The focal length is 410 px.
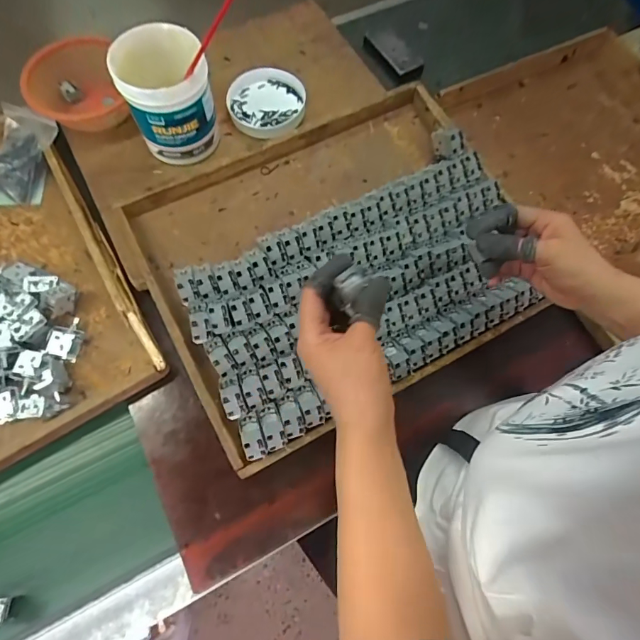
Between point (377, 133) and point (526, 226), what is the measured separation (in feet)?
1.04

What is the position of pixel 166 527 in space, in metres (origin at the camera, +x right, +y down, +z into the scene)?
(-0.186, 0.251, 0.501)

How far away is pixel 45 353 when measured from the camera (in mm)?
526

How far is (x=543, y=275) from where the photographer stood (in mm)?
405

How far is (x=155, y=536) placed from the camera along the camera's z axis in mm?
496

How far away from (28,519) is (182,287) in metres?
0.33

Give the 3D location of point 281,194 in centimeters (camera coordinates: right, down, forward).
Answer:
(-5.7, -18.5, 60.6)

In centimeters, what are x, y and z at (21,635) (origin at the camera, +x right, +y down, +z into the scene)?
(-32.5, 34.4, 45.1)

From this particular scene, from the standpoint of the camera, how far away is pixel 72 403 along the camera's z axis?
532 mm

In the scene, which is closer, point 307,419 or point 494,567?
point 494,567

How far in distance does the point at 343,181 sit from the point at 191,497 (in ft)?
1.58

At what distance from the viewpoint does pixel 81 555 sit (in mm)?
483

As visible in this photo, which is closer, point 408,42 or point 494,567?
point 494,567

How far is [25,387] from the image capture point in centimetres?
51.2

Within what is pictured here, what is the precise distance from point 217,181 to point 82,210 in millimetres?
200

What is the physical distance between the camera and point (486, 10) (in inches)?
30.80

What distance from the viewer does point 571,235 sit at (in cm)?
39.2

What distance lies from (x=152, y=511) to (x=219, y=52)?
0.71 metres

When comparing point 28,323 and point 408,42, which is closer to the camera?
point 28,323

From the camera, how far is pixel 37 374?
1.684 ft

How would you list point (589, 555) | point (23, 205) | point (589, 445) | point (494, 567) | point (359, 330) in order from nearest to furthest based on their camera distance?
point (589, 555) → point (494, 567) → point (589, 445) → point (359, 330) → point (23, 205)

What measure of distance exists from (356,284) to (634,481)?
22.9cm

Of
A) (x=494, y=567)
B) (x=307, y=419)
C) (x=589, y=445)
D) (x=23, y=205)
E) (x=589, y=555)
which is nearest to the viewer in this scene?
(x=589, y=555)
